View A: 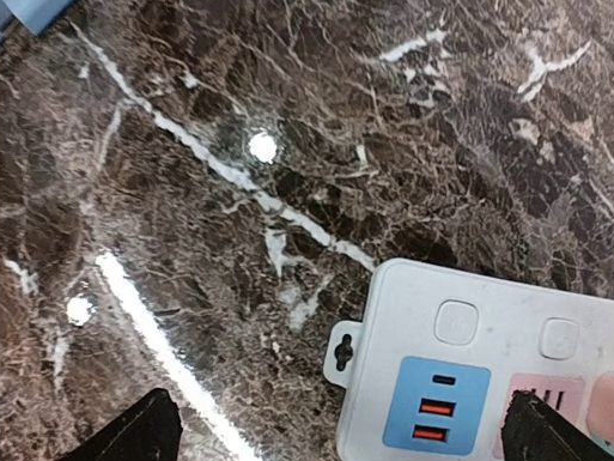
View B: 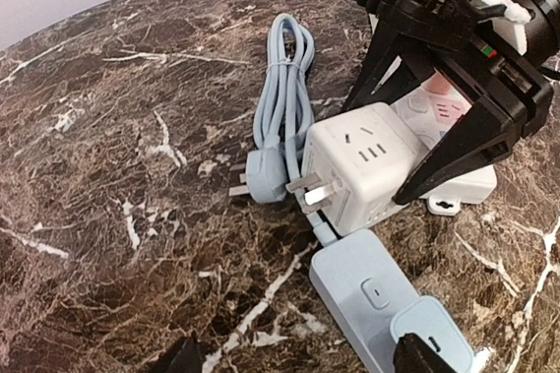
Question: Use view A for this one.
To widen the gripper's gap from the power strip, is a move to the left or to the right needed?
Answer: left

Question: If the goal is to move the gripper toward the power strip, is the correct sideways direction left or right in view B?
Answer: right

